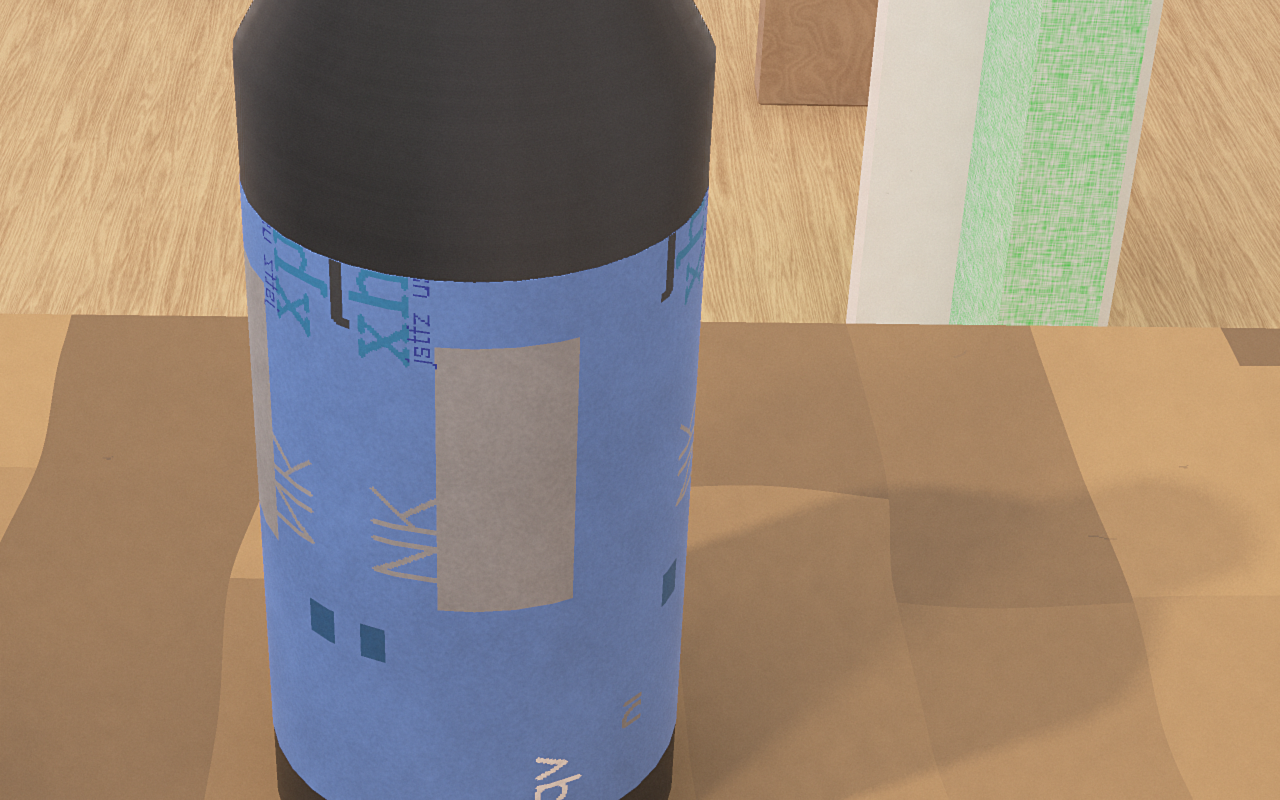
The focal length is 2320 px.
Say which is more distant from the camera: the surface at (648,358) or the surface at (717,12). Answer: The surface at (717,12).
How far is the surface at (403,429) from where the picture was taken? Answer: 12.8 inches.
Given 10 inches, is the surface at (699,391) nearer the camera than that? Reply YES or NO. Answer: NO.
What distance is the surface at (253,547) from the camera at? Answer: 17.9 inches.
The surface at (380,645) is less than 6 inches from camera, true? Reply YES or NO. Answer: NO.
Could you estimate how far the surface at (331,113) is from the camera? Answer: 12.0 inches.
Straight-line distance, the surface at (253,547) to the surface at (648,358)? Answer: 5.9 inches.
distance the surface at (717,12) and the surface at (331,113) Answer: 99.4 inches.
